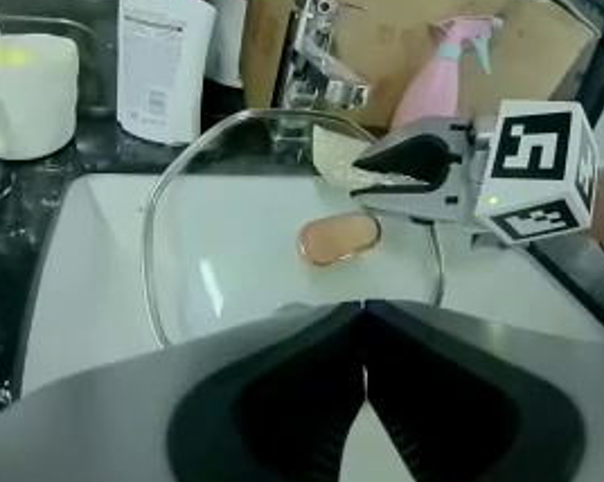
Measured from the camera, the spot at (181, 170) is 32.6 centimetres away.
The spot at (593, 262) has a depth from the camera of 32.7 centimetres.
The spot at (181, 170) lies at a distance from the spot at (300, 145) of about 14.2 centimetres.
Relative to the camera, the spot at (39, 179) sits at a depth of 25.4 centimetres.
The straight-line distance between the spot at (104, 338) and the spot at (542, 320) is 35.9 centimetres.
